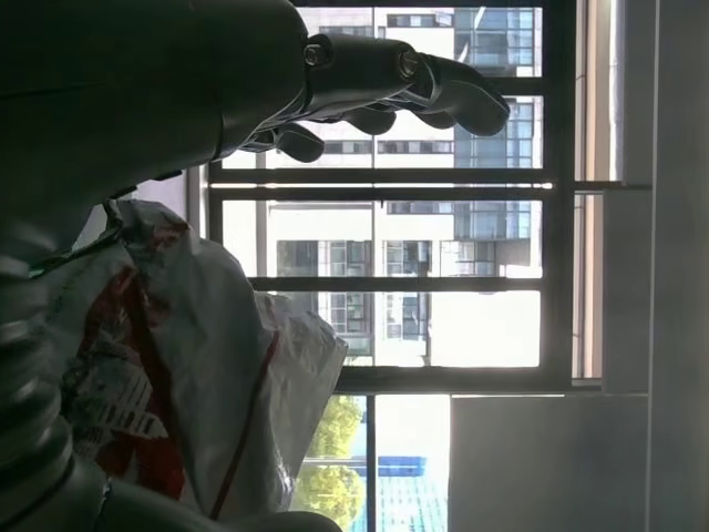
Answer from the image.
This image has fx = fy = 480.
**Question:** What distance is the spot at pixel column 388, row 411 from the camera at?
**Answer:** About 3.28 metres.

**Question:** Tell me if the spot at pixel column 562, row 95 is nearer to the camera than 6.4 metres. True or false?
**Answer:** True.

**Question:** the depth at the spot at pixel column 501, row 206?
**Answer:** About 3.11 metres.

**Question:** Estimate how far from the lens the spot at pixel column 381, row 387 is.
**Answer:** About 3.22 metres.

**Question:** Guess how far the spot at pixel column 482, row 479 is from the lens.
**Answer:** About 2.99 metres.

